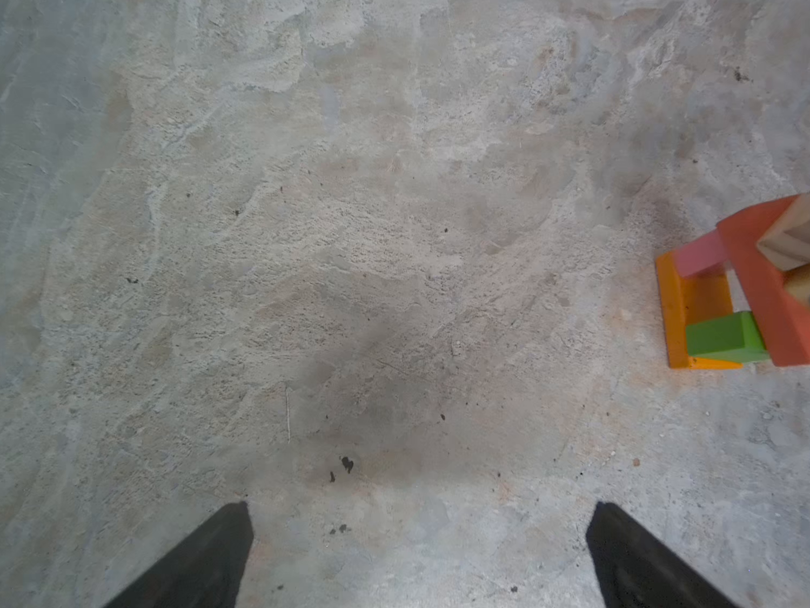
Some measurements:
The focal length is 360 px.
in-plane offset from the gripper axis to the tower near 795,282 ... 14.0 centimeters to the right and 3.7 centimeters up.
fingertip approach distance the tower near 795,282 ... 6.2 centimeters.
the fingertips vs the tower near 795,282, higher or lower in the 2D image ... Lower.
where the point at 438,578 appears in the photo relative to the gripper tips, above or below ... Below.
